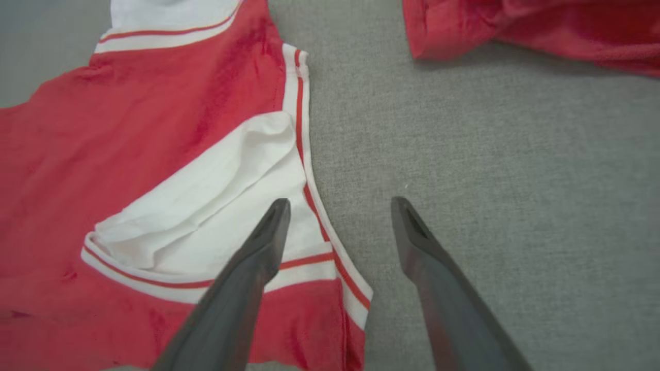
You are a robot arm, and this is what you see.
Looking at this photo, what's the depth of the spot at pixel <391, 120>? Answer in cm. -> 15 cm.
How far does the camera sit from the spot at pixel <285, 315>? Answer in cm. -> About 13 cm from the camera.
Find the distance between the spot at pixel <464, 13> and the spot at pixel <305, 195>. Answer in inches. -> 5 in or so.
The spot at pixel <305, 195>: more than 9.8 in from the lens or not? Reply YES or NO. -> NO
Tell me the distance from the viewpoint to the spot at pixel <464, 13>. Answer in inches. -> About 5 in.
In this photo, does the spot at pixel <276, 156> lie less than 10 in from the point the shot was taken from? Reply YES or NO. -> YES
